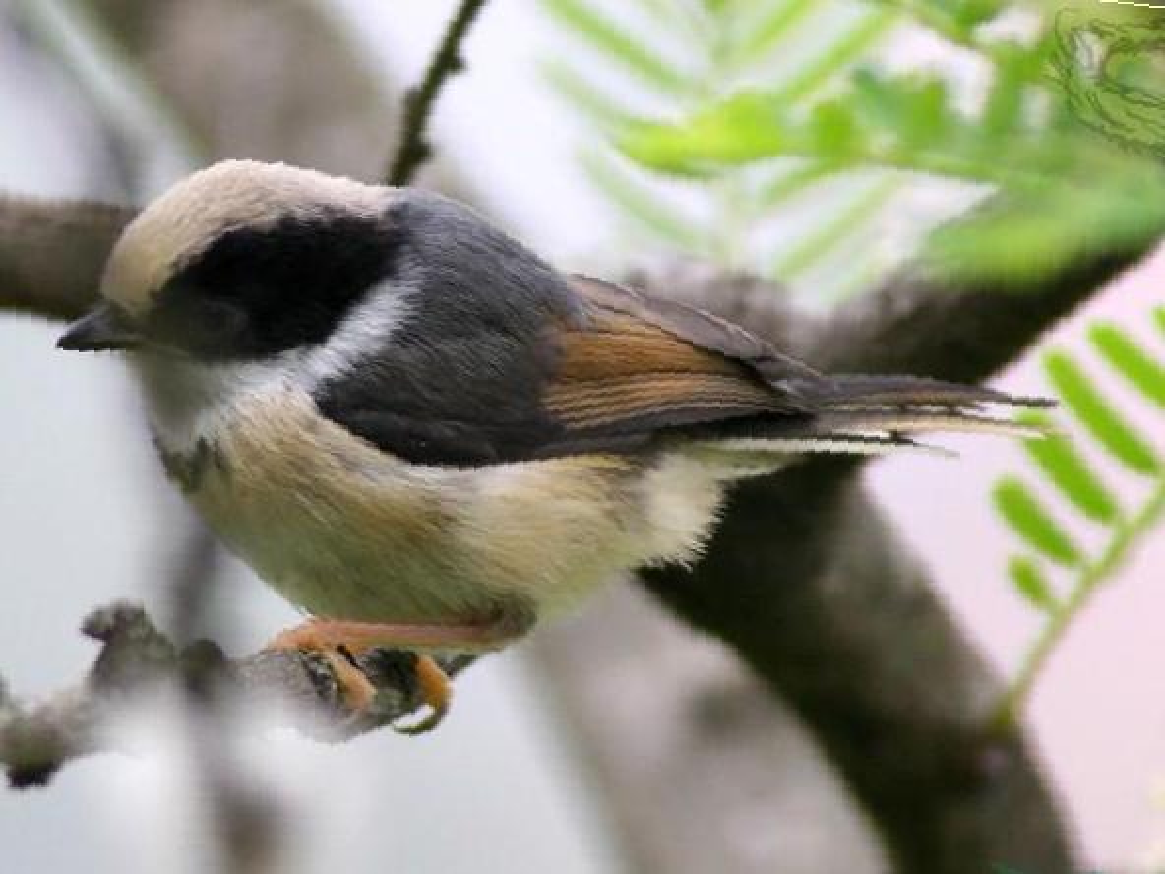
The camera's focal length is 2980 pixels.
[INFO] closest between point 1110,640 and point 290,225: point 290,225
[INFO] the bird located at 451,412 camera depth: 30.1cm
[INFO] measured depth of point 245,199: 26.6cm
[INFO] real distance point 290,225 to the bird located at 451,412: 3.5cm
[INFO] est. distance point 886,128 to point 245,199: 5.8cm
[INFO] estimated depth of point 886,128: 27.1cm
